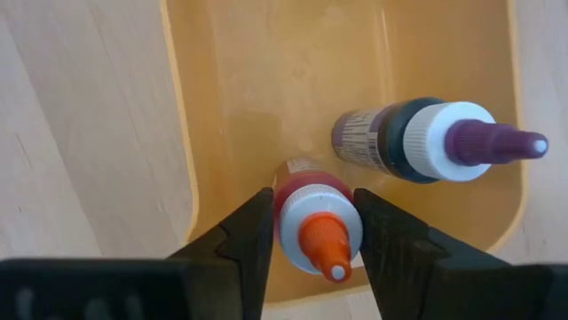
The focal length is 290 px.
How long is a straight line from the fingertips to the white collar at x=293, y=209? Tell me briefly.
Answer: The separation between the fingertips and the white collar at x=293, y=209 measures 2.2 centimetres.
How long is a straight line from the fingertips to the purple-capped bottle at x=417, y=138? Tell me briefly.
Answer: The separation between the fingertips and the purple-capped bottle at x=417, y=138 measures 4.5 centimetres.
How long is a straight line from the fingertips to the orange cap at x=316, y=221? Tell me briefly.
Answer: The separation between the fingertips and the orange cap at x=316, y=221 measures 2.6 centimetres.
